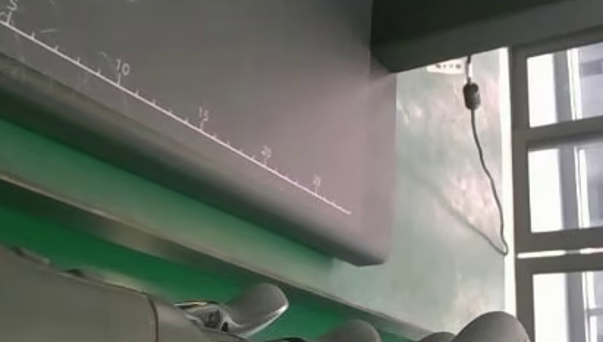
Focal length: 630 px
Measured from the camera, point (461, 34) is 41.9 cm away.
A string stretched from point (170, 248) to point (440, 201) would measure 35.8 cm.
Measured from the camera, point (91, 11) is 26.0 cm away.
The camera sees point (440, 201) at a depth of 62.1 cm.
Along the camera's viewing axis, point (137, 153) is 28.0 cm out.
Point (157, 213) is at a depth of 31.6 cm.
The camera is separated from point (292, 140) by 36.0 cm.
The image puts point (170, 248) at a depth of 32.8 cm.
